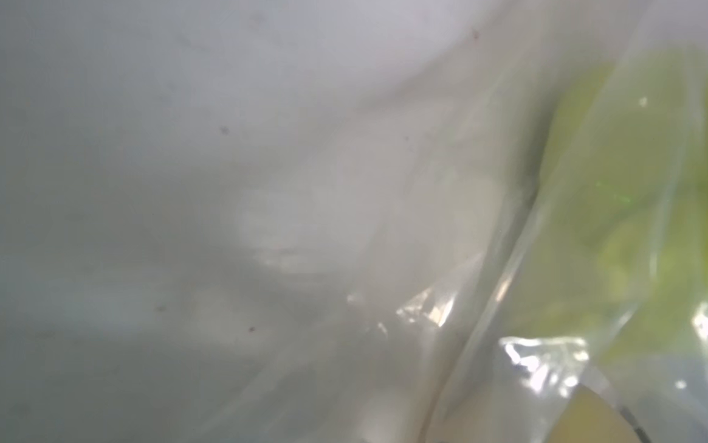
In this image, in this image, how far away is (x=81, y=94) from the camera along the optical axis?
48mm

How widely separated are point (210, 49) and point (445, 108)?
0.132 ft

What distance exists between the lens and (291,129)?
0.201ft

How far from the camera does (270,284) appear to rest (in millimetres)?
71

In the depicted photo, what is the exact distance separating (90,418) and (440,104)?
71mm

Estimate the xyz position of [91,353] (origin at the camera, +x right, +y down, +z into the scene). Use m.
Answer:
(-0.035, 0.017, 0.060)

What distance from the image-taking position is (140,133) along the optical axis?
0.052 meters

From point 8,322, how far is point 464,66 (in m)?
0.073

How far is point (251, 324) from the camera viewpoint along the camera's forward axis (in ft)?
0.237

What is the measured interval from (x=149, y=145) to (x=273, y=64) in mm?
18

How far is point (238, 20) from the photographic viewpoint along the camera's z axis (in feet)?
0.173

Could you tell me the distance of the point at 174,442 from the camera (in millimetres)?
74

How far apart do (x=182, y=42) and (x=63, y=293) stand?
0.032 metres

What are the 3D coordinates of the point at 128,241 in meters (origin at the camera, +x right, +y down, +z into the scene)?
(-0.028, 0.003, 0.056)

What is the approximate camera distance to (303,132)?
6.2cm

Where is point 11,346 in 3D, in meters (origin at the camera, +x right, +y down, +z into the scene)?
(-0.040, 0.014, 0.054)

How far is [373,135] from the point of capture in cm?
6.9
